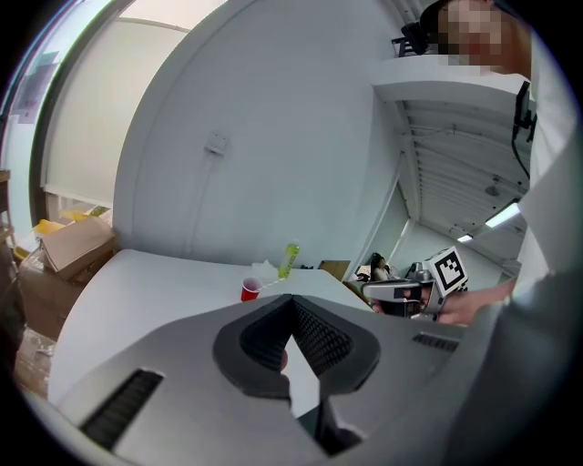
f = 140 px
Input: Where along the depth axis is the surface at <265, 106>, counting from the camera?
a: 13.1 inches b: 8.9 inches c: 19.2 inches
Output: c: 19.2 inches
Input: Give me the direct distance from the surface at <321, 258> to the surface at <178, 144>.
a: 77.4 inches b: 49.0 inches c: 31.1 inches d: 19.7 inches
Output: b: 49.0 inches
Input: Give me the depth of the surface at <281, 145>.
a: 24.3 inches b: 3.7 inches c: 7.0 inches d: 13.0 inches
Output: a: 24.3 inches
Input: For the log: distance between the surface at <346, 126> and the surface at <265, 106>?
a: 7.2 inches b: 44.4 inches c: 13.2 inches d: 24.2 inches
Output: d: 24.2 inches
Input: Of the surface at <346, 126> and the surface at <178, 144>, which has the smaller depth?
a: the surface at <178, 144> b: the surface at <346, 126>
Output: a: the surface at <178, 144>
Input: Out of the surface at <321, 258> and the surface at <214, 216>, which is closer in?
a: the surface at <321, 258> b: the surface at <214, 216>
Output: b: the surface at <214, 216>
Input: Need depth of the surface at <183, 274> from the camera.
a: 30.2 inches b: 16.3 inches c: 8.8 inches
Output: b: 16.3 inches
